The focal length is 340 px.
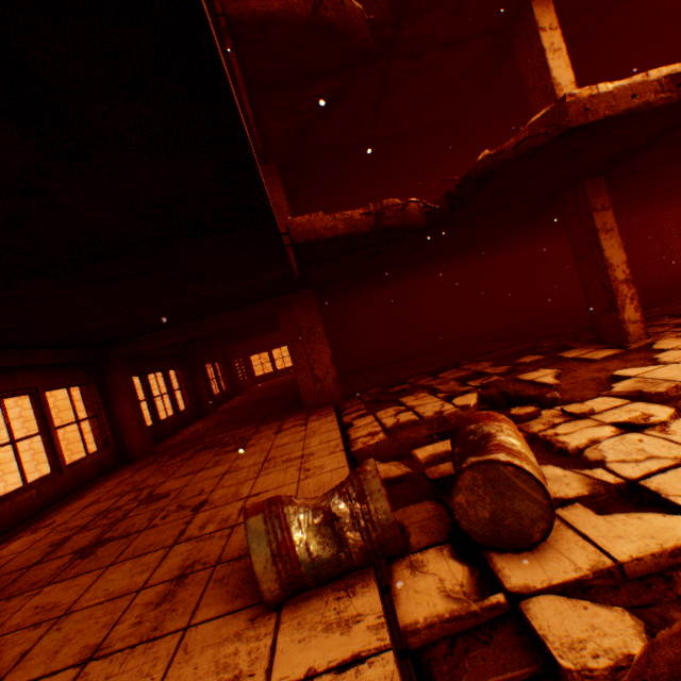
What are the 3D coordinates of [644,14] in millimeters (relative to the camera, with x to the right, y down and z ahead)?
(5855, -6286, 6562)

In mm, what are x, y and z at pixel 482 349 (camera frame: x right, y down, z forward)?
(3768, 240, 9031)

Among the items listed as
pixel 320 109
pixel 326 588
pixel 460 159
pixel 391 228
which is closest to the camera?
pixel 326 588

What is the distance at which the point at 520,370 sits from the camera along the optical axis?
5.99 meters

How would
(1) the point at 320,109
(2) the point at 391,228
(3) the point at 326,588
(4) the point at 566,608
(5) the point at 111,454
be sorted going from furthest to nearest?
(5) the point at 111,454 → (1) the point at 320,109 → (2) the point at 391,228 → (3) the point at 326,588 → (4) the point at 566,608

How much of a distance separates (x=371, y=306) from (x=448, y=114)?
658cm

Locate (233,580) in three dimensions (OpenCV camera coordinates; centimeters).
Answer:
(-70, 158, 224)

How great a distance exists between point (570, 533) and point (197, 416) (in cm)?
1216

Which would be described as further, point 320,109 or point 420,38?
point 320,109

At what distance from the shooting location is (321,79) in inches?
229

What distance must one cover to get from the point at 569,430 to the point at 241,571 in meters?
3.01

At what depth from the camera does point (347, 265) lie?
6586 millimetres

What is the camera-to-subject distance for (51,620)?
239cm

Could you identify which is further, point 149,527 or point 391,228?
point 391,228

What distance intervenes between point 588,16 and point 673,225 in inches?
469

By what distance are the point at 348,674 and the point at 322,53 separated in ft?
23.0

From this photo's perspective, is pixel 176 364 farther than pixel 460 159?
Yes

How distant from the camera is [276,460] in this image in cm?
460

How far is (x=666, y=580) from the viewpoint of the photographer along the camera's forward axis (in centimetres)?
160

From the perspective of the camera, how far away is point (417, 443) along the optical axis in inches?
179

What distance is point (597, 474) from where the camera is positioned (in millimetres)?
2391

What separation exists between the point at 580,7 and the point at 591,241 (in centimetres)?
419

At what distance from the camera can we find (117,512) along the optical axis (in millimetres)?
4359
